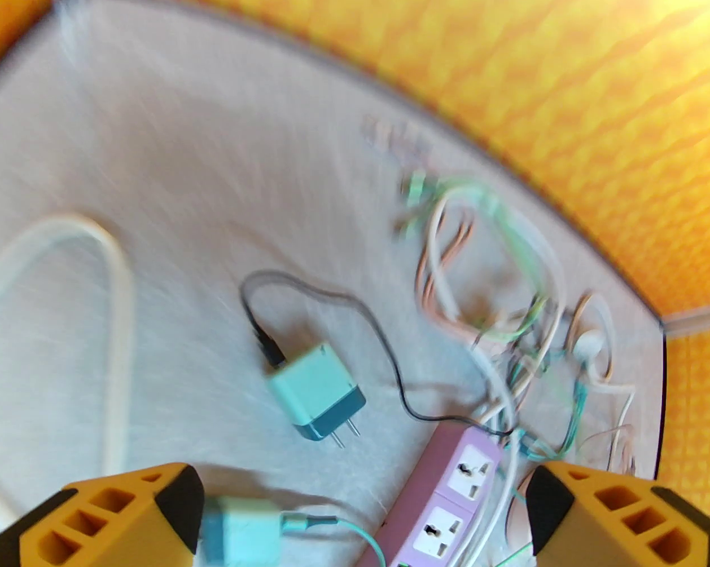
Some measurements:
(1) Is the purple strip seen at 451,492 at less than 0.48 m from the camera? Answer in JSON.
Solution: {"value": true}
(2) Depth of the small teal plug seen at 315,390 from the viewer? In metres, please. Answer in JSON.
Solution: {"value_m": 0.198}
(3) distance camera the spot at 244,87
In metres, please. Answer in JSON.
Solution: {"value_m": 0.251}
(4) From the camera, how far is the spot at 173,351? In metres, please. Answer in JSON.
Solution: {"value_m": 0.190}
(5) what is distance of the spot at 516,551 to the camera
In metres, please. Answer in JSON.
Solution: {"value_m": 0.278}
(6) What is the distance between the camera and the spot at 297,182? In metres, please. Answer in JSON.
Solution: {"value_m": 0.253}
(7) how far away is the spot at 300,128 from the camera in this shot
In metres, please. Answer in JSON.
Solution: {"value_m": 0.265}
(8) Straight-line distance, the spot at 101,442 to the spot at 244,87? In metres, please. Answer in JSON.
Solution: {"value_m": 0.260}
